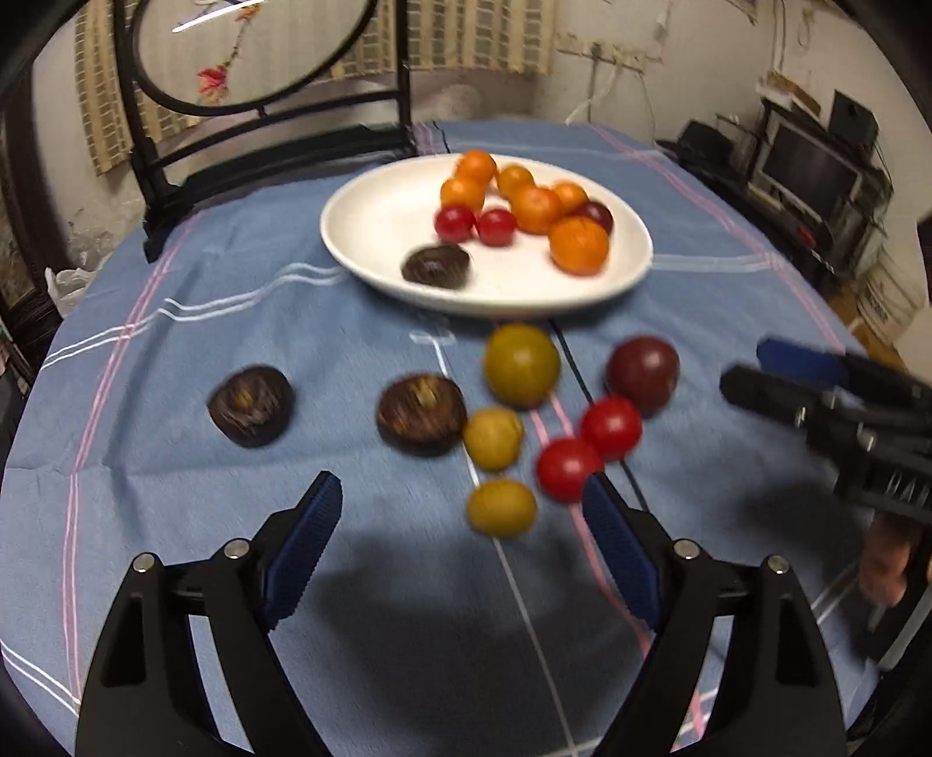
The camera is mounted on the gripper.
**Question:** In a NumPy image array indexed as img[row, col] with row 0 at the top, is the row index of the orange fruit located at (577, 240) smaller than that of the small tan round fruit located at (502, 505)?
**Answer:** Yes

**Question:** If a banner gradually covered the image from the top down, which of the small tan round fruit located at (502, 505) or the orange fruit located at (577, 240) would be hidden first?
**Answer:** The orange fruit

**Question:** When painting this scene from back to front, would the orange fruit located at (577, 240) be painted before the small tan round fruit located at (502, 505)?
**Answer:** Yes

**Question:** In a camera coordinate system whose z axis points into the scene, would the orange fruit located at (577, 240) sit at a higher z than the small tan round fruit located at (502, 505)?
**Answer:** Yes

